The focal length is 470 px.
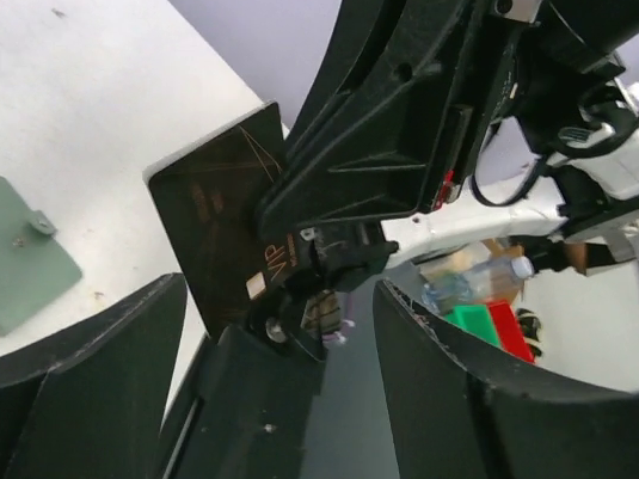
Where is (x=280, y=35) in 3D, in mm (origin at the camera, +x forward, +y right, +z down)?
(688, -59, -303)

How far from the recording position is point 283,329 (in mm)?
524

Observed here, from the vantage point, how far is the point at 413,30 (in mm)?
174

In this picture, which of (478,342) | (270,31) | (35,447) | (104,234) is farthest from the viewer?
(270,31)

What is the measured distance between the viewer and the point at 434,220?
19.35 inches

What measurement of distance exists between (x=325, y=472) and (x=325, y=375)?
0.106m

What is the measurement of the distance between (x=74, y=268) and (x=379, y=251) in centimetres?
28.0

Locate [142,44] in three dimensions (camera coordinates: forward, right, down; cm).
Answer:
(55.8, -21.7, -23.9)

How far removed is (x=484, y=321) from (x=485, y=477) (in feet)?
2.420

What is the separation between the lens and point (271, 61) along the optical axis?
0.718 m

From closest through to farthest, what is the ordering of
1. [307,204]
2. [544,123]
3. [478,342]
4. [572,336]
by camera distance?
[478,342], [307,204], [544,123], [572,336]

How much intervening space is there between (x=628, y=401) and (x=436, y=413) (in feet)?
0.137

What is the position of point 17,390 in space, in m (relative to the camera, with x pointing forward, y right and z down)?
(0.059, -0.040, 0.020)

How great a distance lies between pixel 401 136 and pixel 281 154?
6.0 centimetres

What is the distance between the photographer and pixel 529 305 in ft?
8.702

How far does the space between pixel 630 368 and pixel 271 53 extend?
8.059ft

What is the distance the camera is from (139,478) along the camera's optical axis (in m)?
0.102

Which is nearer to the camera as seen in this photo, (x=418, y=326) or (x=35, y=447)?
(x=35, y=447)

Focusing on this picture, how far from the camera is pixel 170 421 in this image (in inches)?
15.67

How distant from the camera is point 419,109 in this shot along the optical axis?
0.636 feet

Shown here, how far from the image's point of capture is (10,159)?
0.380 m

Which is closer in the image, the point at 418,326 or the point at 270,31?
the point at 418,326

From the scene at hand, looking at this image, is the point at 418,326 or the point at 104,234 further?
the point at 104,234
